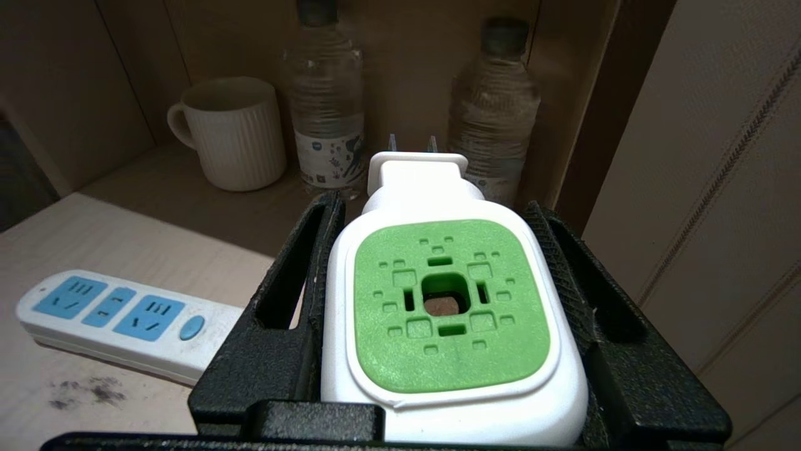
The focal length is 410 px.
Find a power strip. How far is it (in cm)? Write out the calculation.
Location: (119, 319)
Endpoints: (116, 363), (135, 283)
Size in the image = √((135 - 116)² + (363 - 283)²) = 82 px
Real size ≈ 5.9 cm
Distance from the camera = focal length × real size / size in the image = 410 × 5.9 / 82 = 29.5 cm
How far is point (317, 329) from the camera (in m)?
0.079
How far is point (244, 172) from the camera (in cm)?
44.0
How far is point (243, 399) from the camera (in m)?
0.063
